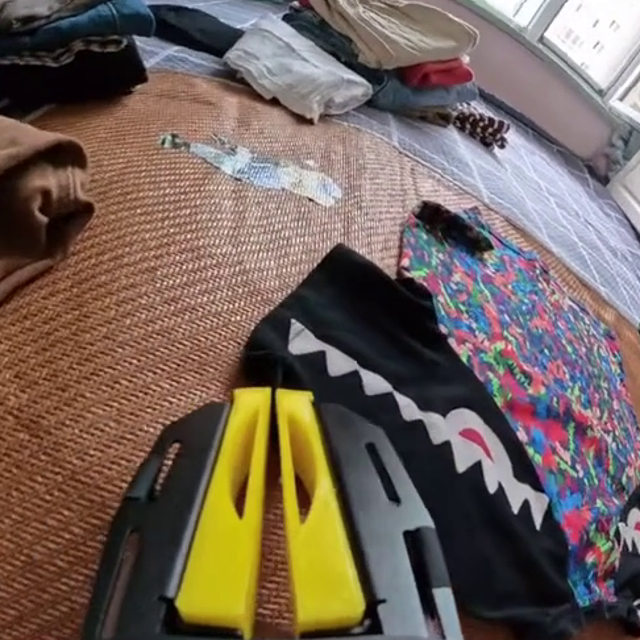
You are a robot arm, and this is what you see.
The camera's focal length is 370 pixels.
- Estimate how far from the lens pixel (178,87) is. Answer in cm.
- 62.1 centimeters
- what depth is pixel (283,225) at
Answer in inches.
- 18.2 inches
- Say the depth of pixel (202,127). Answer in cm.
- 54.3 centimeters
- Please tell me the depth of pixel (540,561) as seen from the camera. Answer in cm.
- 29.4 centimeters
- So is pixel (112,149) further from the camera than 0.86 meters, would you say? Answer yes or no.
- no
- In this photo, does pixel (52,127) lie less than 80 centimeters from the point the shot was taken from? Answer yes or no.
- yes
